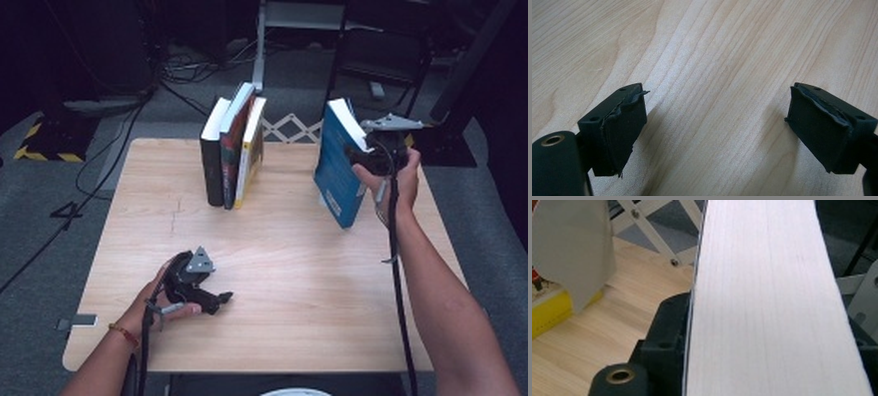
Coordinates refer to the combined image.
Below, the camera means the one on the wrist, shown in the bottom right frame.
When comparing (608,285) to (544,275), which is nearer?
(544,275)

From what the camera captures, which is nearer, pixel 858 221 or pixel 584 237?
pixel 584 237

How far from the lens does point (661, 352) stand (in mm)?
76

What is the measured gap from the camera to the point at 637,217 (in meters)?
0.32

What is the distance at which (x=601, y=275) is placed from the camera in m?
0.35

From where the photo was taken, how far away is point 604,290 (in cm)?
38.6

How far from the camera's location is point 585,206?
0.29m

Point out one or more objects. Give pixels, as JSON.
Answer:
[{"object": "white page block", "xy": [767, 302]}]

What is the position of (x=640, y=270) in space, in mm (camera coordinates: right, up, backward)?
(-80, 34, -414)

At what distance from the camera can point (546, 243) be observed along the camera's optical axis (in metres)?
0.27

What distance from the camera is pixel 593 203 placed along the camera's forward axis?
29.8 centimetres

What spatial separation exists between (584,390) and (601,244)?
140 millimetres

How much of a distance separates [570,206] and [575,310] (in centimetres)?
11.6

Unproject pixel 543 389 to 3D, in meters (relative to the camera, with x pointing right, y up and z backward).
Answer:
(-0.145, -0.082, -0.301)

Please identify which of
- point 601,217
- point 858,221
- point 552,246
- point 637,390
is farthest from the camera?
point 858,221

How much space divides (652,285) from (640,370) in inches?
13.00

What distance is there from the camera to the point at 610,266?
1.190 feet

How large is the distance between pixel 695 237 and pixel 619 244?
1101 millimetres
